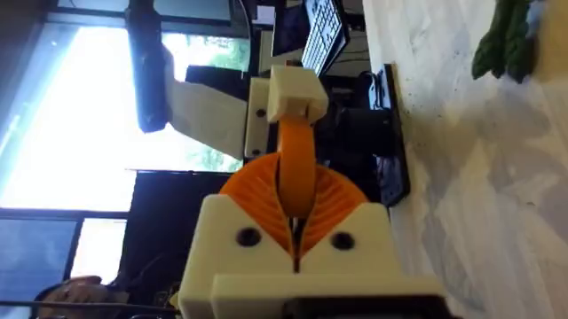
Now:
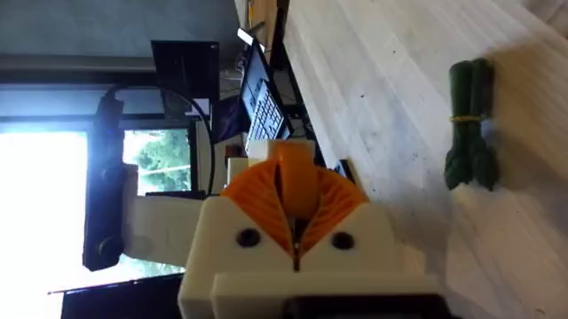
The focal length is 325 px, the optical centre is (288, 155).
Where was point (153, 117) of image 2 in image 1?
[220, 24]
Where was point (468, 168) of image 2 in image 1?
[500, 57]
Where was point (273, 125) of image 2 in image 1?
[331, 33]
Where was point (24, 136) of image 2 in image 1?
[105, 32]
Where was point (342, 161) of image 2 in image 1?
[386, 66]
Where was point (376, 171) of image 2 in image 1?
[416, 73]
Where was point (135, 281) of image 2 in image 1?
[194, 172]
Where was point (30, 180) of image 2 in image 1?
[111, 73]
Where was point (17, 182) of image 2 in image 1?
[100, 73]
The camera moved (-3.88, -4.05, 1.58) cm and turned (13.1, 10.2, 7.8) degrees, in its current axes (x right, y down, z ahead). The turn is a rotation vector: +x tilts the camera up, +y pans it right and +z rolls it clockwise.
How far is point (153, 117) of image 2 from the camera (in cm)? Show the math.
Match in image 1: (220, 24)
Lens distortion: small
With the camera's turn undone = (220, 24) rotated by (-13.1, -10.2, -7.8) degrees = (150, 113)
Disparity in y = 113 − 117 = -4 px, too small to triangulate
Estimated depth ≈ 313.4 cm
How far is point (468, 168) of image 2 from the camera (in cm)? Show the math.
Match in image 1: (500, 57)
Lens distortion: small
With the camera's turn undone = (500, 57) rotated by (-13.1, -10.2, -7.8) degrees = (410, 119)
Disparity in x = 410 − 468 = -58 px
Pixels from centre = 410 − 288 = 122 px
Depth = (focal length × move right − pixels from centre × move ahead) ÷ disparity = (325 × (-3.88) − 122 × 1.58) ÷ (-58) = (-1261 − 192.76) ÷ (-58) = -1453.76 ÷ (-58) = 25.1 cm
